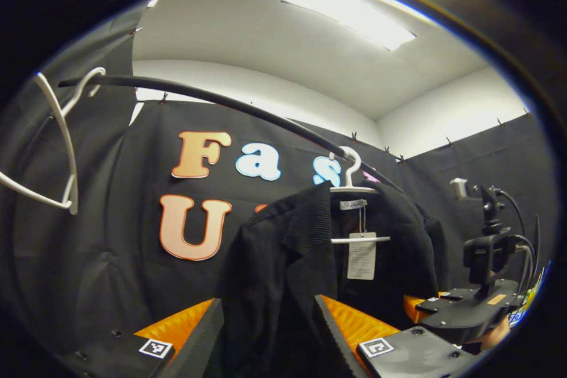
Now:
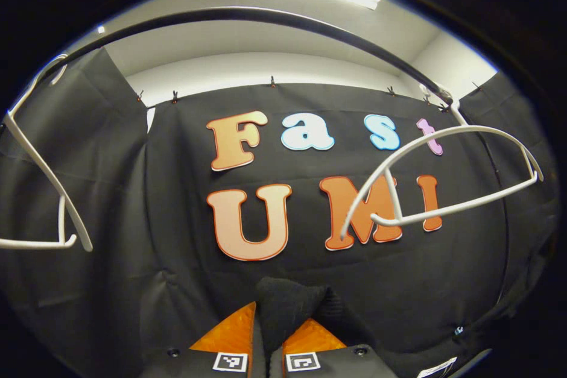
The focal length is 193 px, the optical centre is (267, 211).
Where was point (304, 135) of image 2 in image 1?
[256, 164]
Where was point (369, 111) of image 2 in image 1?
[321, 153]
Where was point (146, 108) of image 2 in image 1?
[137, 101]
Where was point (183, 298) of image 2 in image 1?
[119, 280]
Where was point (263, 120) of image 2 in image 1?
[227, 142]
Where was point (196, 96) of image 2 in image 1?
[182, 104]
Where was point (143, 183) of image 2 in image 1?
[111, 171]
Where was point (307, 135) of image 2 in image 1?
[259, 165]
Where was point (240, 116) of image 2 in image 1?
[209, 134]
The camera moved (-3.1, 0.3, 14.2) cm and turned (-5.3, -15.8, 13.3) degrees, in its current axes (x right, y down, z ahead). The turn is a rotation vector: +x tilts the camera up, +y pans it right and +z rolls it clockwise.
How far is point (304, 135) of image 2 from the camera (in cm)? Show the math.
Same point in image 1: (256, 164)
Lens distortion: too large to triangulate
Depth by eye ~ 75.8 cm
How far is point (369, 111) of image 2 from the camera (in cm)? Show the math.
Same point in image 1: (321, 153)
Lens distortion: too large to triangulate
Depth by eye ~ 74.7 cm
